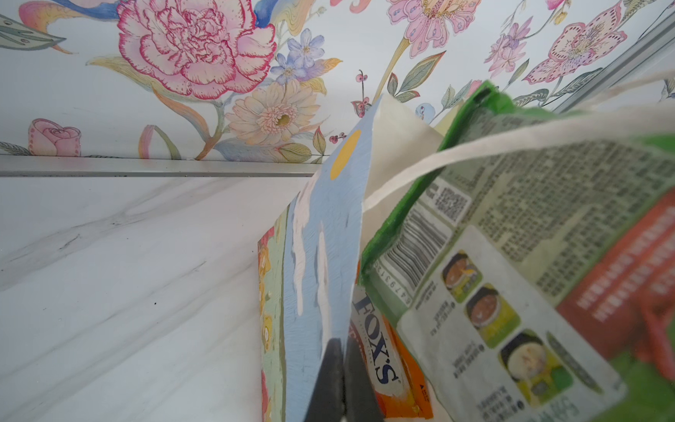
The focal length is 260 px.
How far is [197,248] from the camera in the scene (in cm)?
33.6

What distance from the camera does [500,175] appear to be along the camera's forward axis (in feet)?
0.306

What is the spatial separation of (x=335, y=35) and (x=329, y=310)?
33.9 centimetres

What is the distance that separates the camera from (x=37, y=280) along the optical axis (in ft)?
0.869

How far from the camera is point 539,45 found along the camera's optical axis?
1.459ft

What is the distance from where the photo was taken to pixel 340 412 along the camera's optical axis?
65 millimetres

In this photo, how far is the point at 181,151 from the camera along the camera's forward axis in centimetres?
39.9

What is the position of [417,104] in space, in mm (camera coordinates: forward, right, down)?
(488, 153, -190)

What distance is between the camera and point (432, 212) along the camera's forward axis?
119 mm

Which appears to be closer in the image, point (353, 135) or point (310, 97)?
point (353, 135)

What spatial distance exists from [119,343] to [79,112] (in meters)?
0.253

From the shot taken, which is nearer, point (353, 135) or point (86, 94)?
point (353, 135)

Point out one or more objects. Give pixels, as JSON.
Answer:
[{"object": "white handle", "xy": [456, 155]}]

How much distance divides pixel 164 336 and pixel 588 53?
2.656 ft

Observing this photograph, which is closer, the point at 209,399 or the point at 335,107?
the point at 209,399

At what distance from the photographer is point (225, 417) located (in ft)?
0.882

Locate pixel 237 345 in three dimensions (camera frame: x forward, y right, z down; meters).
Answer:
(0.303, -0.114, 0.145)
